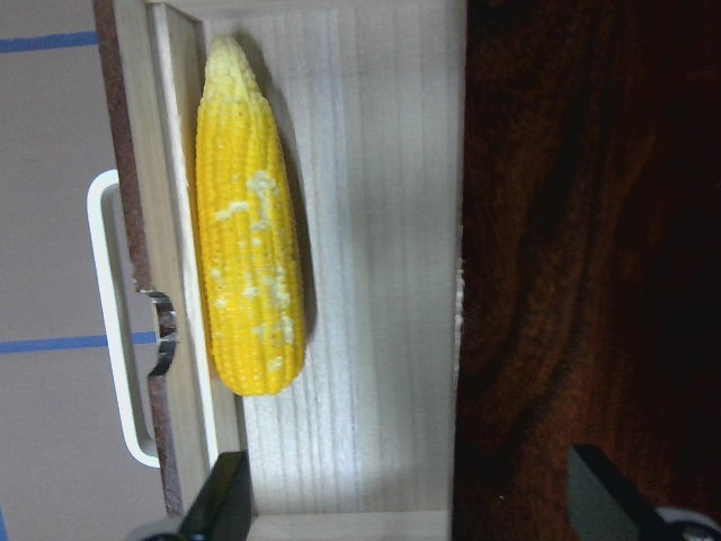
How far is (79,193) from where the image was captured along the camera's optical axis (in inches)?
16.30

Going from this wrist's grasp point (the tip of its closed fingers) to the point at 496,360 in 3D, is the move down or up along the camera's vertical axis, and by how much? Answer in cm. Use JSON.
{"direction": "up", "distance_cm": 2.1}

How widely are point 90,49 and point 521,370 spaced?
15.08 inches

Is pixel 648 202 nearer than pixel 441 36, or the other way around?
pixel 648 202

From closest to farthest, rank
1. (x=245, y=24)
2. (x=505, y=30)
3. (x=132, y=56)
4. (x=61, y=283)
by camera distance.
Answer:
(x=505, y=30) < (x=132, y=56) < (x=245, y=24) < (x=61, y=283)

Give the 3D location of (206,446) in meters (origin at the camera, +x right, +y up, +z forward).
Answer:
(-0.082, -0.091, 0.274)

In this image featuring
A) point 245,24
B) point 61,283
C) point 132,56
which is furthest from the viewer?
point 61,283

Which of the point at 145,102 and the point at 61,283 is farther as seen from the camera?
the point at 61,283

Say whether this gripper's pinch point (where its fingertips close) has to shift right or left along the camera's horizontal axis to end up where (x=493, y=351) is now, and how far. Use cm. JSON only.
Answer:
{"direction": "right", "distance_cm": 4.2}

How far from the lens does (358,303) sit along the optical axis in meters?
0.304

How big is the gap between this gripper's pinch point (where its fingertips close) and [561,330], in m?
0.096

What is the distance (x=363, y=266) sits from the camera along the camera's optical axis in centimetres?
29.9

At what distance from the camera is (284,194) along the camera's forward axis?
261 mm

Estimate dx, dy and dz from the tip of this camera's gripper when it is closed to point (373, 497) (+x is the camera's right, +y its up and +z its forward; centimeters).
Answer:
(-0.6, -8.6, 17.3)

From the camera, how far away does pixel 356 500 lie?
1.098ft

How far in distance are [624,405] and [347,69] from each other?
0.210m

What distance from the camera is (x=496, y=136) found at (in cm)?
19.8

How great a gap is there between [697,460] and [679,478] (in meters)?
0.011

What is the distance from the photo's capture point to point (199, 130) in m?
0.247

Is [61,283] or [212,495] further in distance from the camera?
[61,283]

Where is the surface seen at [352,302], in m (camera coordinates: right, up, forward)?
(-0.007, -0.017, 0.303)

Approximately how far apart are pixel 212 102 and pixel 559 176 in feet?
0.519

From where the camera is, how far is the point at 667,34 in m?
0.189

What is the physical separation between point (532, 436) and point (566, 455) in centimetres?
1.8

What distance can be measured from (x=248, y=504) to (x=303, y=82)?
211mm

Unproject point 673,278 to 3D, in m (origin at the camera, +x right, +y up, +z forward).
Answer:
(0.127, -0.003, 0.213)

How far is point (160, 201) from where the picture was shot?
0.238 metres
